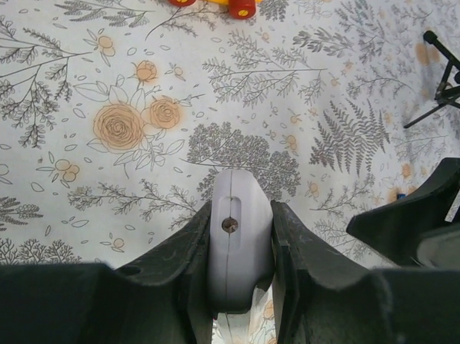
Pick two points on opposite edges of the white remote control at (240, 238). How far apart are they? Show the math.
True size ≈ 4.5 cm
Opposite edges: (238, 313), (243, 171)
Size in pixels = √((243 - 238)² + (313 - 171)²) = 142 px
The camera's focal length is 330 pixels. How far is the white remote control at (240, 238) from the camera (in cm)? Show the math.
Depth = focal length · true size / size in pixels = 330 · 4.5 / 142 = 10.5 cm
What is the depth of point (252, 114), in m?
0.341
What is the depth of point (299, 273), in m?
0.072
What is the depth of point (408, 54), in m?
0.515
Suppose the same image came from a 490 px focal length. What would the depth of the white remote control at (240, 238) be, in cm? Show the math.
Depth = focal length · true size / size in pixels = 490 · 4.5 / 142 = 15.5 cm
